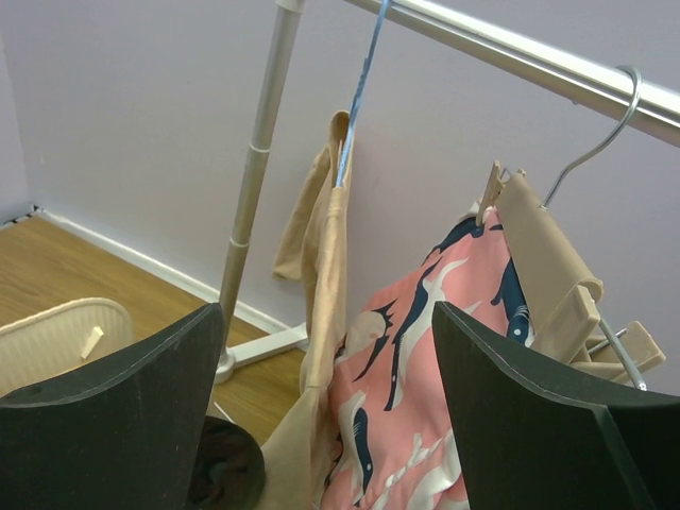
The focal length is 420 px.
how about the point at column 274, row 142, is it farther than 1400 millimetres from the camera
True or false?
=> False.
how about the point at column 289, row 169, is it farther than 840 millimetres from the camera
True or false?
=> False.
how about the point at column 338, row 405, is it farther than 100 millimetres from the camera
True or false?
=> True.
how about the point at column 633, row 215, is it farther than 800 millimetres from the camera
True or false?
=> False.
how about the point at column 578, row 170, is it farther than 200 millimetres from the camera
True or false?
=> True.
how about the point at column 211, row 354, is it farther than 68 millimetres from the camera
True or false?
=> True.
